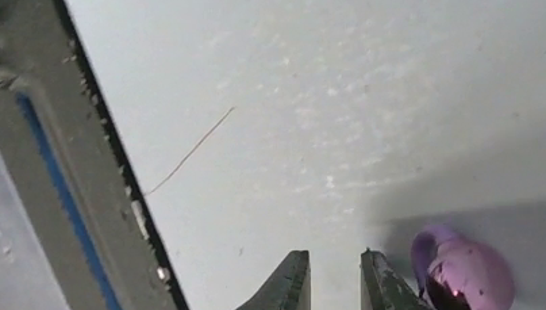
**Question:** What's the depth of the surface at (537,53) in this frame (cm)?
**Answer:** Approx. 10.1 cm

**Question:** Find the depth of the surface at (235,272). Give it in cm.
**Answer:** Approx. 20.1 cm

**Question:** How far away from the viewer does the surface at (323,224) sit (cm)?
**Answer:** Approx. 15.9 cm

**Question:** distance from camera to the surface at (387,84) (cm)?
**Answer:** Approx. 12.8 cm

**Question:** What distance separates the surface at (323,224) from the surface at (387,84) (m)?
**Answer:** Approx. 0.048 m

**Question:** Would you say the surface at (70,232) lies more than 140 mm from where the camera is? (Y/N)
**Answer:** Y

